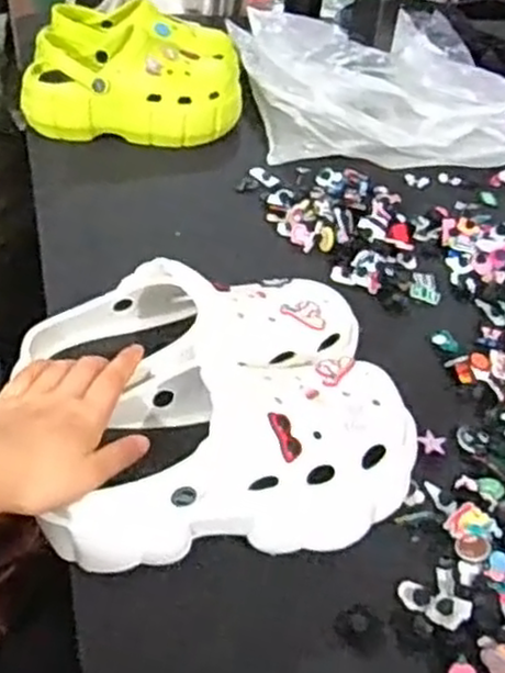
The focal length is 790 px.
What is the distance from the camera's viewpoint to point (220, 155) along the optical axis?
964 millimetres

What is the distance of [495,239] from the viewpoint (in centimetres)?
85.7

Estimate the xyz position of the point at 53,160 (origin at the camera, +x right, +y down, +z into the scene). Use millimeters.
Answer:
(-226, -200, 892)

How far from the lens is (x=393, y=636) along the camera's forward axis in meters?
0.506

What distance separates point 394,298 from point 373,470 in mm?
274

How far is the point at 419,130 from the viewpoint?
0.950m

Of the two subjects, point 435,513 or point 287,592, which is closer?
point 287,592

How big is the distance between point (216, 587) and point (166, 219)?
44.2 centimetres

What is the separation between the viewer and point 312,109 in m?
0.921

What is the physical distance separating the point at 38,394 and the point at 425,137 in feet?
2.056

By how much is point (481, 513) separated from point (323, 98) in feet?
1.768

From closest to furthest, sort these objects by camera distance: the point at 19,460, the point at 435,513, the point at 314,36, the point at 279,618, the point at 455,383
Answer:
the point at 19,460 → the point at 279,618 → the point at 435,513 → the point at 455,383 → the point at 314,36

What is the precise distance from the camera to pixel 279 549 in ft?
1.711

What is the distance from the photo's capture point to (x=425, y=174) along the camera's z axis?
38.32 inches

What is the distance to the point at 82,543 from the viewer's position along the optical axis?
1.651 feet

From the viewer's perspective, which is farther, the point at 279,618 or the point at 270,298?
the point at 270,298

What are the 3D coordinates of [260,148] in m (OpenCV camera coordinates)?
(0.010, -0.237, 0.987)

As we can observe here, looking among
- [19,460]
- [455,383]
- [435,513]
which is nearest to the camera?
[19,460]

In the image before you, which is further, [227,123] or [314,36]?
[314,36]

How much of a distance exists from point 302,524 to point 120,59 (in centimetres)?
62.2

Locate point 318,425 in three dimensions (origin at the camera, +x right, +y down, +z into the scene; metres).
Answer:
(0.044, 0.059, 0.532)

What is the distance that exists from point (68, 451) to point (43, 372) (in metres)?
0.078

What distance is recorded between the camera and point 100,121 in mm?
933
